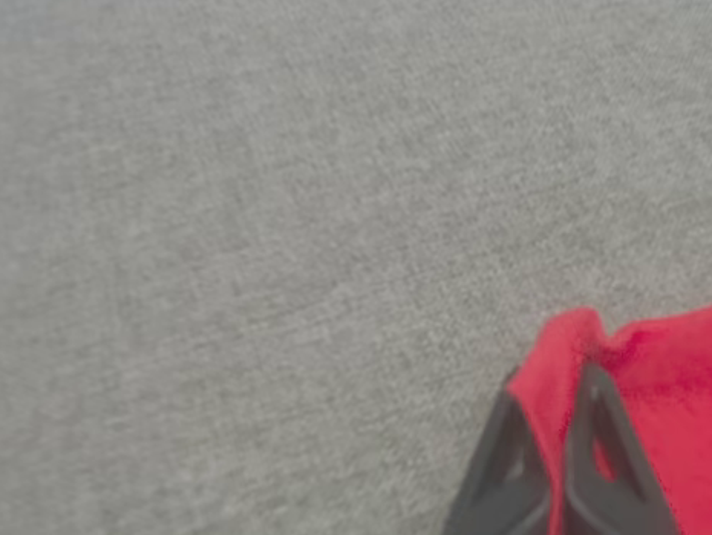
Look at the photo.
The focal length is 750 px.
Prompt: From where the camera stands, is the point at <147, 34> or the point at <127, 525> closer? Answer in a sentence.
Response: Of the point at <147, 34> and the point at <127, 525>, the camera is closer to the point at <127, 525>.

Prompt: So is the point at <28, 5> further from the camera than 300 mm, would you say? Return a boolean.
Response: false

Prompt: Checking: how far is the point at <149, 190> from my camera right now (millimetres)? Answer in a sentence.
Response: The point at <149, 190> sits 139 mm from the camera.

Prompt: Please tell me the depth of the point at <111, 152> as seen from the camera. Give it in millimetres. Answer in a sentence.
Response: From where the picture was taken, the point at <111, 152> is about 148 mm away.

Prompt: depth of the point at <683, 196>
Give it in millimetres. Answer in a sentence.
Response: The point at <683, 196> lies at roughly 113 mm from the camera.

